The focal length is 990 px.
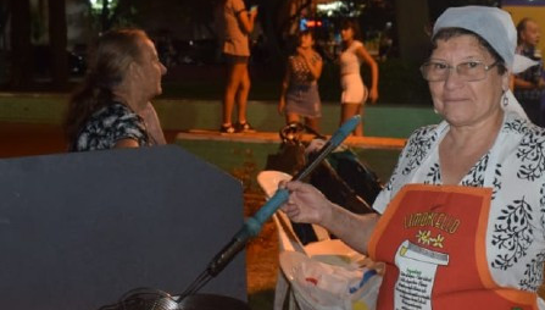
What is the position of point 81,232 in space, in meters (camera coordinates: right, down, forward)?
(-0.65, 0.26, 3.35)

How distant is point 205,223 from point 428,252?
134cm

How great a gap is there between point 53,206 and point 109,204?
203 millimetres

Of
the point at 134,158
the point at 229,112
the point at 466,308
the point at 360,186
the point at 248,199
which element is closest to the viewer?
the point at 466,308

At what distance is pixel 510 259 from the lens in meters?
2.39

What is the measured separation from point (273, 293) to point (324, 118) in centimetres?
752

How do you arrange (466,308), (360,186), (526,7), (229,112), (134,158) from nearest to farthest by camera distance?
(466,308) < (134,158) < (360,186) < (229,112) < (526,7)

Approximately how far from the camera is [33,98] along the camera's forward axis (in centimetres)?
2038

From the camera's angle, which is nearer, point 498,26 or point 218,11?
point 498,26

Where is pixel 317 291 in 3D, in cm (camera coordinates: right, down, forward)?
(19, 59, 426)

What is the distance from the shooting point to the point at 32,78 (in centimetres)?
2931

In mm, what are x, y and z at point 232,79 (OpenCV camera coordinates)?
(-498, -925, 12233)

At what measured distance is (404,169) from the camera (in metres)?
2.76

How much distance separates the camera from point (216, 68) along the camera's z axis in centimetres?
4488

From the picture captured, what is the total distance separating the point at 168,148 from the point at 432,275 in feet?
4.43

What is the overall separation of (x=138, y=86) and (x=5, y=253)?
3.57ft

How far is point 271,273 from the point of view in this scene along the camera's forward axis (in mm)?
7840

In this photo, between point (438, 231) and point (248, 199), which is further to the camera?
point (248, 199)

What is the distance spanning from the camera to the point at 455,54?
254 centimetres

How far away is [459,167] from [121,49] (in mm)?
1912

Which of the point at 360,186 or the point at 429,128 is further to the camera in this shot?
the point at 360,186

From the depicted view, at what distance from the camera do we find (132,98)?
4.06m

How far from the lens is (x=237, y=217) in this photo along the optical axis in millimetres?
3677
